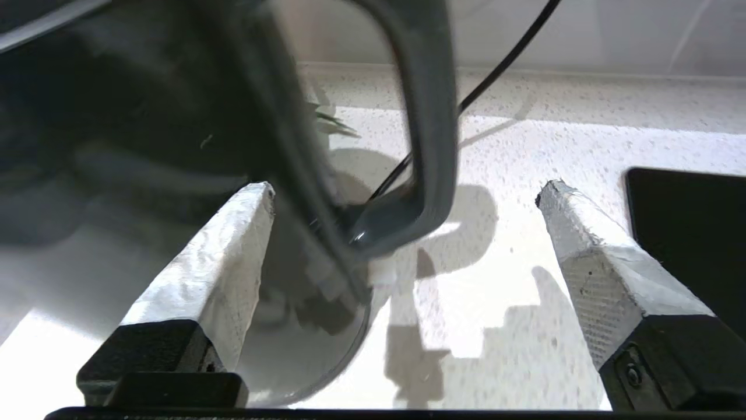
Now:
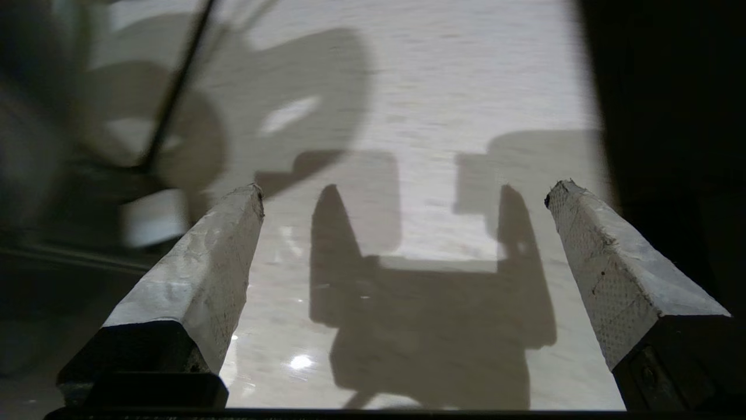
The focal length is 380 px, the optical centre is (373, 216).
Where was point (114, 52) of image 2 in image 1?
[333, 166]
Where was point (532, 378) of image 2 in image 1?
out of view
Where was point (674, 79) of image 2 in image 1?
[704, 275]
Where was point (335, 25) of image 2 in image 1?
[482, 187]
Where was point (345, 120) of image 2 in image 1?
[484, 247]
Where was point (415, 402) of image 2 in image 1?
out of view
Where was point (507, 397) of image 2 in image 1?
out of view
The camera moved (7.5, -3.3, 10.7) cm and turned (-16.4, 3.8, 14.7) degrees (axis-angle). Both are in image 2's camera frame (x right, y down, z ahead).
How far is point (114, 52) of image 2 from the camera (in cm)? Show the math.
Same point in image 1: (333, 166)
Lens distortion: small
Without the rotation = (333, 166) rotated by (16.4, -3.8, -14.7) degrees = (276, 65)
Disparity in x = 276 - 114 = 162 px
Pixels from centre = 276 - 373 = -97 px
Depth = (focal length · move right - pixels from centre · move ahead) / disparity = (380 · 7.5 - (-97) · 10.7) / 162 = (2850 - (-1037.9)) / 162 = 3887.9 / 162 = 24.0 cm
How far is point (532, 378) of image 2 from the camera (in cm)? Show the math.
Same point in image 1: out of view, so can't triangulate
Estimated depth ≈ 14.3 cm
